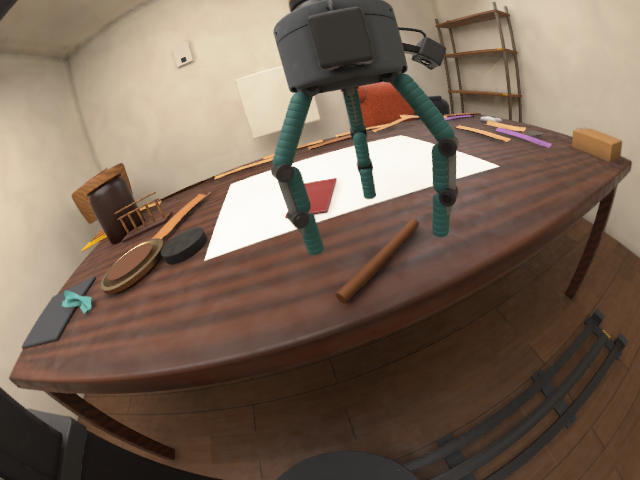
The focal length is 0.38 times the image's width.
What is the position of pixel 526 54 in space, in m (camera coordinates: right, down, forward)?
(1.701, -1.528, 1.071)

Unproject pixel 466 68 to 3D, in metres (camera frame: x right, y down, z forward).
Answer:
(1.550, -1.815, 1.816)

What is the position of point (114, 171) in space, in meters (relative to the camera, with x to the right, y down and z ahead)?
(-1.428, -0.476, 1.234)

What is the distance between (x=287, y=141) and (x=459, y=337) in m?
1.084

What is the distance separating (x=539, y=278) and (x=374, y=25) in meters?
1.492

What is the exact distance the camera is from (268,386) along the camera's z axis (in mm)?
929

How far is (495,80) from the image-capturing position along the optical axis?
155.3 centimetres

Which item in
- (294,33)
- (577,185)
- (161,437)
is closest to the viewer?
(294,33)

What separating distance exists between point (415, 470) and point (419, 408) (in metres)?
0.250

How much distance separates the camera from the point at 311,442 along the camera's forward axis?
68.6 centimetres

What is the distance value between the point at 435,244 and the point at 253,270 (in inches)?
10.93

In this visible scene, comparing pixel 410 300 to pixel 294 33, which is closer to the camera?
pixel 294 33

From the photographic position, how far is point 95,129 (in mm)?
1550

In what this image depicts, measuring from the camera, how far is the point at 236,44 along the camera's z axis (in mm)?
1600

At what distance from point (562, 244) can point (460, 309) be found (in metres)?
0.993

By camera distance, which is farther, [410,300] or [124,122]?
[124,122]

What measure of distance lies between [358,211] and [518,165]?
18.64 inches

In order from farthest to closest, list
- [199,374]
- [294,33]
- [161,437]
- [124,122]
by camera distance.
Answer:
[124,122] → [161,437] → [199,374] → [294,33]

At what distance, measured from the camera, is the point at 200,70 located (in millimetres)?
1640

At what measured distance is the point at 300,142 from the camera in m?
2.208

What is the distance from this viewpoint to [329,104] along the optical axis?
2.079 meters

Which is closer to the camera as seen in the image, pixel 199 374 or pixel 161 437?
pixel 199 374

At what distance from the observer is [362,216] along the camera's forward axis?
0.435 meters
